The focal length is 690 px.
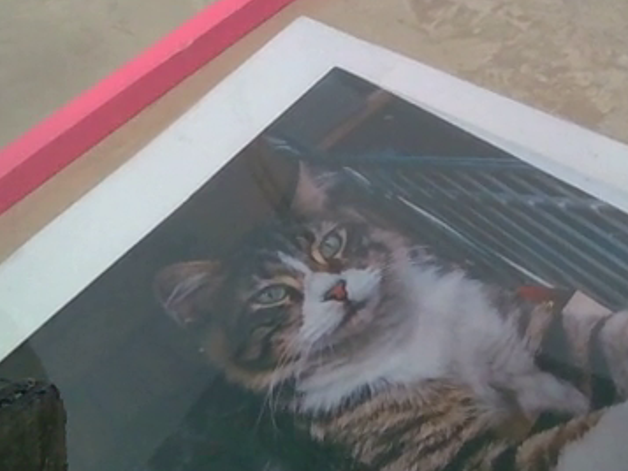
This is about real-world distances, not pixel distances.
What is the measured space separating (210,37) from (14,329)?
0.20m

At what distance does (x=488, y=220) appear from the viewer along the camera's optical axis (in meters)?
0.29

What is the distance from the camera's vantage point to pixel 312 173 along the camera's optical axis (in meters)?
0.34

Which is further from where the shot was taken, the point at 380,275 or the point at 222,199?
the point at 222,199

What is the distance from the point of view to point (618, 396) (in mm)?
238

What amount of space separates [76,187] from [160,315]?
0.363 feet

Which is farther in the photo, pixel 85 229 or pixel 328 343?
pixel 85 229

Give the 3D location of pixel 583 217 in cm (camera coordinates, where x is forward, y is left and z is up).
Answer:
(28.3, -11.4, 0.8)

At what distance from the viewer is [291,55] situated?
39.8 centimetres

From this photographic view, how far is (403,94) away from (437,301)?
0.416 ft

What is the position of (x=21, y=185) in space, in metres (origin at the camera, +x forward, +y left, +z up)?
(0.382, 0.157, 0.028)

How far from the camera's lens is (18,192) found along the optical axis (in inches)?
15.03

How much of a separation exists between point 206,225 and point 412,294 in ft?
0.36

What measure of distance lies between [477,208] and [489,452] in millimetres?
107

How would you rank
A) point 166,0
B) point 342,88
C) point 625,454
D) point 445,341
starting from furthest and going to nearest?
point 166,0, point 342,88, point 445,341, point 625,454

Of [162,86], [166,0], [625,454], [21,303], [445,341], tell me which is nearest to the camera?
[625,454]

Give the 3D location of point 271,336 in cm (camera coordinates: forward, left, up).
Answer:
(28.9, 1.7, -4.1)

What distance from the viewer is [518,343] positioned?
0.26 meters

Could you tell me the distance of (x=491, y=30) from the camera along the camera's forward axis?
14.71 inches

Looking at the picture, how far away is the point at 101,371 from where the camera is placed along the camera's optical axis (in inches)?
11.84

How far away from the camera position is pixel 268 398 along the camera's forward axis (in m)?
0.27

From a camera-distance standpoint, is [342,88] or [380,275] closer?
[380,275]

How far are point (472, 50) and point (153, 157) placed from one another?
0.18 meters
